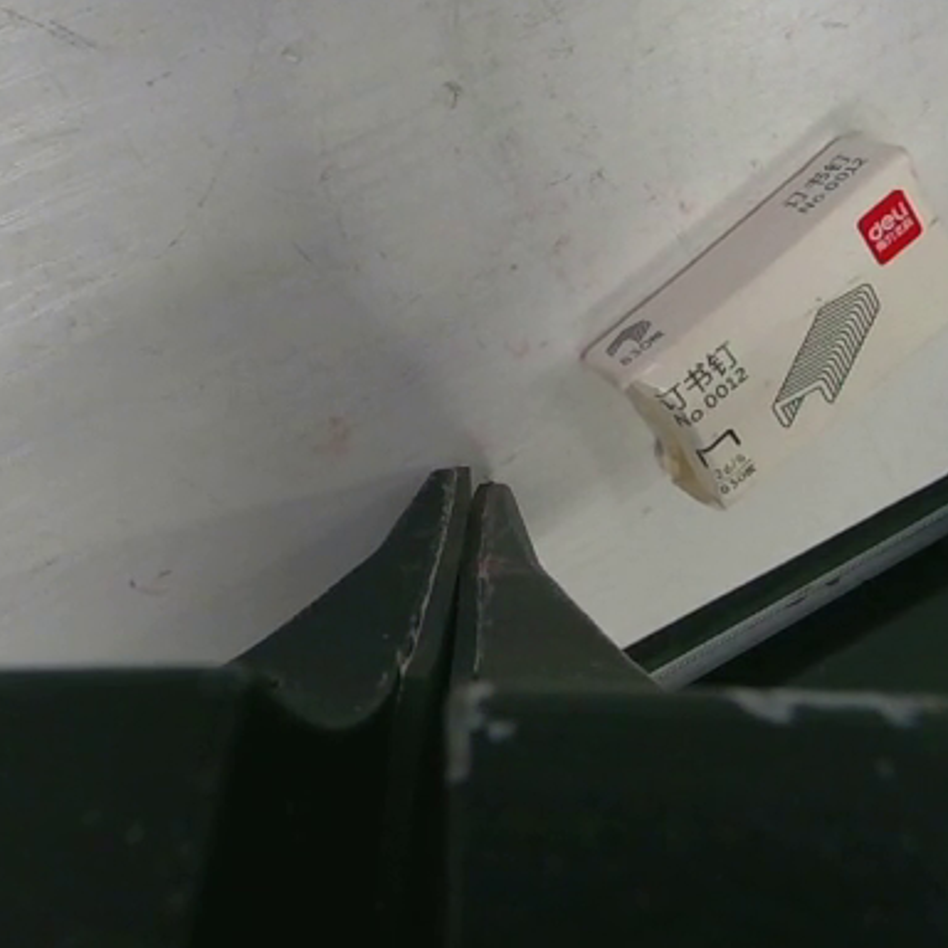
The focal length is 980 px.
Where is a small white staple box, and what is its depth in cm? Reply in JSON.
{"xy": [840, 272], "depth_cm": 13.8}
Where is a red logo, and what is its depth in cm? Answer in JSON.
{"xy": [889, 228], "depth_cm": 13.8}
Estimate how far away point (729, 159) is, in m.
0.144
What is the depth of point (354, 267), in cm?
13.1
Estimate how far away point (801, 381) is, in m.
0.143
